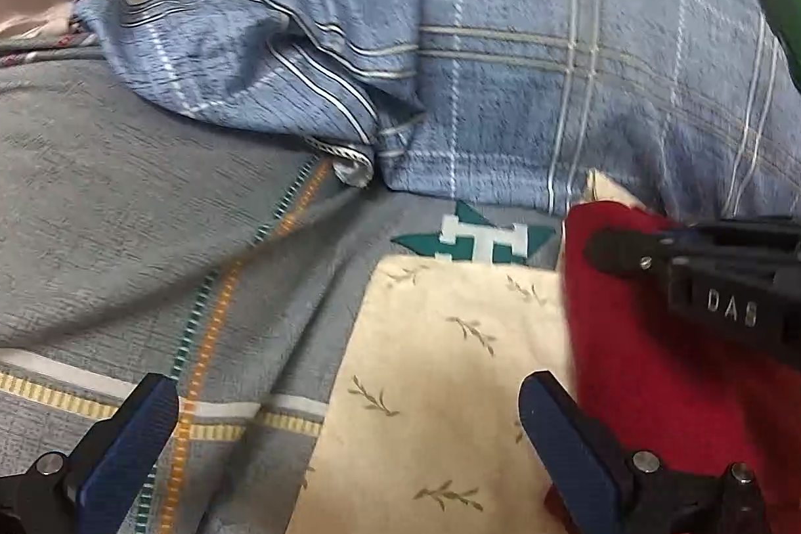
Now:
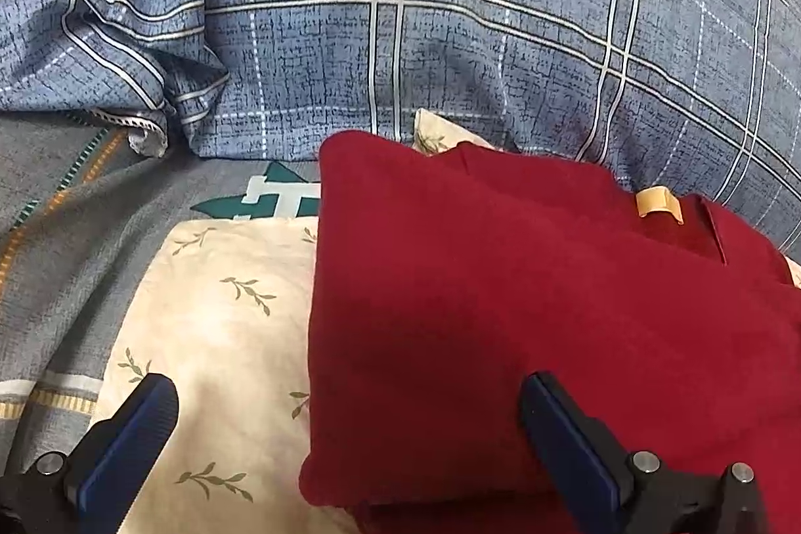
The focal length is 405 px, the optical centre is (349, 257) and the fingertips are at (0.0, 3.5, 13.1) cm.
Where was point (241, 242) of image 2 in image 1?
[455, 283]
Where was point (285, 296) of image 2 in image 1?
[505, 339]
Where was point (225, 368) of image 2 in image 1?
[457, 399]
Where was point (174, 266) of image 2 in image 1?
[391, 299]
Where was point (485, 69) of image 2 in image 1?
[654, 144]
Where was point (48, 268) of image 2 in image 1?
[269, 291]
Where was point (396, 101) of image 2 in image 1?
[575, 161]
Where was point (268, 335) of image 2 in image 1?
[493, 372]
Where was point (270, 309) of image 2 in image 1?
[493, 349]
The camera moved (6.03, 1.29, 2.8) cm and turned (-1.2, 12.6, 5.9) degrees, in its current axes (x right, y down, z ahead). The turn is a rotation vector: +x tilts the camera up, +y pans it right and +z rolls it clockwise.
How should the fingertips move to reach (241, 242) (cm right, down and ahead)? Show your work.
Same point in image 1: (455, 283)
Lens distortion: small
Corrected for the turn = (455, 283) rotated by (1.2, -12.6, -5.9) degrees = (365, 268)
Parallax in x = 365 - 241 = 124 px
Pixels from centre = 365 - 349 = 16 px
Depth = (focal length * move right - pixels from centre * move ahead) / parallax = (405 * 6.03 - 16 * 2.8) / 124 = (2442.15 - 44.8) / 124 = 2397.35 / 124 = 19.3 cm
Right of the camera = (x - centre x) * depth / focal length = (241 - 349) * 19.3 / 405 = -5.1 cm
Down from the camera = (y - centre y) * depth / focal length = (242 - 257) * 19.3 / 405 = -0.7 cm
From the fingertips = (right, down, depth) - fingertips = (-5.1, -0.7, 19.3) - (0.0, 3.5, 13.1) = (-5.1, -4.2, 6.2) cm
Between the fingers? no
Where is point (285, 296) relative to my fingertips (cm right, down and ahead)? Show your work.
Same point in image 1: (505, 339)
Lens distortion: too large to triangulate
Estimated depth ≈ 15.8 cm
Right of the camera = (x - centre x) * depth / focal length = (285 - 349) * 15.8 / 405 = -2.5 cm
Down from the camera = (y - centre y) * depth / focal length = (296 - 257) * 15.8 / 405 = 1.5 cm
From the fingertips = (right, down, depth) - fingertips = (-2.5, 1.5, 15.8) - (0.0, 3.5, 13.1) = (-2.5, -2.0, 2.7) cm
Between the fingers? no
